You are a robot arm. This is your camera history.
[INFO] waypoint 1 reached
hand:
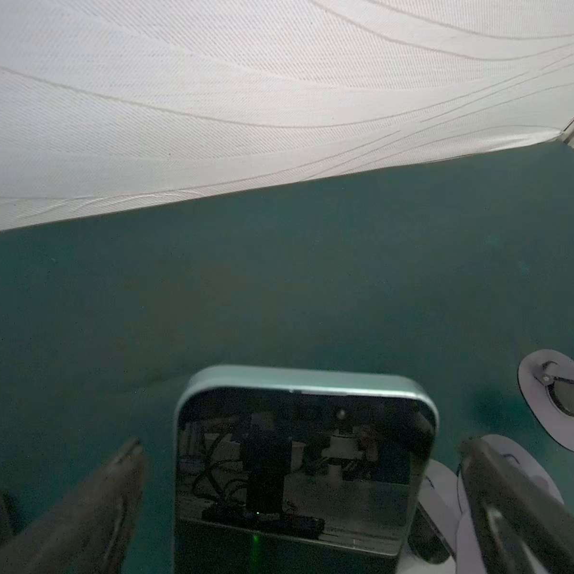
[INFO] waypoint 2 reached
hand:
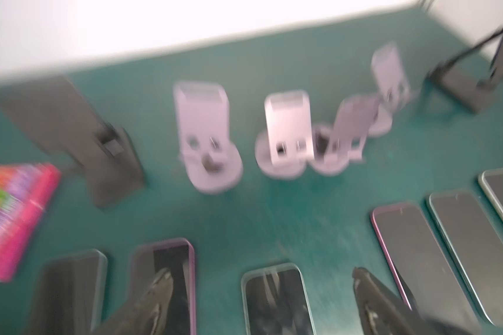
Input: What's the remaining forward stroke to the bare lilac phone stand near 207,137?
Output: Roughly 172 millimetres.
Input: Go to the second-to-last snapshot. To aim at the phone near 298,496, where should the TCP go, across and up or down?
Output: Right: 0 millimetres, down: 6 millimetres.
